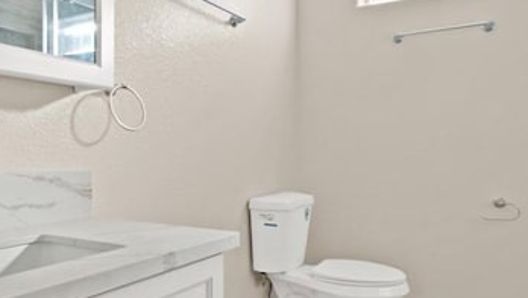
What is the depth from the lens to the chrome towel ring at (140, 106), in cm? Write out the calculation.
Opposite edges: (126, 84), (126, 131)
Physical size across the view ≈ 16.5 cm
Size in pixels = 131 - 84 = 47 px
Focal length ≈ 480 px
Distance = focal length · physical size / size in pixels = 480 · 16.5 / 47 = 168.5 cm
